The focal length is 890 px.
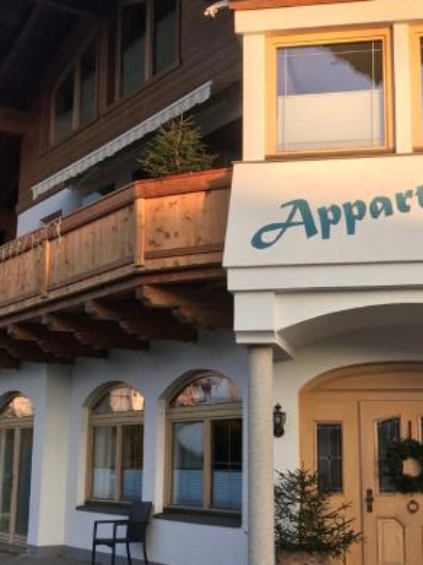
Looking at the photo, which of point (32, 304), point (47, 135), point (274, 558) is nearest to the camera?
point (274, 558)

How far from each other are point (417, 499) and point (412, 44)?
5.08 metres

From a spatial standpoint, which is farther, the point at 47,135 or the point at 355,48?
the point at 47,135

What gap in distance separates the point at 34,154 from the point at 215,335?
8274 millimetres

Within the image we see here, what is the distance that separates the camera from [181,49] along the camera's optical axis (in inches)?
527

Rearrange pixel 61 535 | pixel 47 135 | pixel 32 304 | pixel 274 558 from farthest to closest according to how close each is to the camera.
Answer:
pixel 47 135
pixel 61 535
pixel 32 304
pixel 274 558

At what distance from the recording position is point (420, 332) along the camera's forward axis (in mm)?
10120

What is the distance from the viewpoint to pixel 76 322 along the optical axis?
12271 millimetres

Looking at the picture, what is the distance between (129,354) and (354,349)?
4.41 metres

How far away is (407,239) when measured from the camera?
8647mm

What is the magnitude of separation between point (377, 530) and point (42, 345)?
231 inches

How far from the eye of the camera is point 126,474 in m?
13.7

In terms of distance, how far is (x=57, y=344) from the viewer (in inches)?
532

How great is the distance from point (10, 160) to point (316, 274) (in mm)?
13009

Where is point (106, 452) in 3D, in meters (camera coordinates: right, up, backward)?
(-1.68, -2.73, -14.40)

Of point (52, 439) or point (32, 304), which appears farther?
point (52, 439)

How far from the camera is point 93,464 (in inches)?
579

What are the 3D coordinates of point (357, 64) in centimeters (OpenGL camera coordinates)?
(155, 232, -937)

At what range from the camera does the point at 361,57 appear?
30.7 feet

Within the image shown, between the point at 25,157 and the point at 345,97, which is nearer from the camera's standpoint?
the point at 345,97

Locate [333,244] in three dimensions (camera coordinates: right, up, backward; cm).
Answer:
(122, 38, -883)

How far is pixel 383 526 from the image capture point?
10.2 meters

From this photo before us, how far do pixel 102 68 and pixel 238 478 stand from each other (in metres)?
8.04
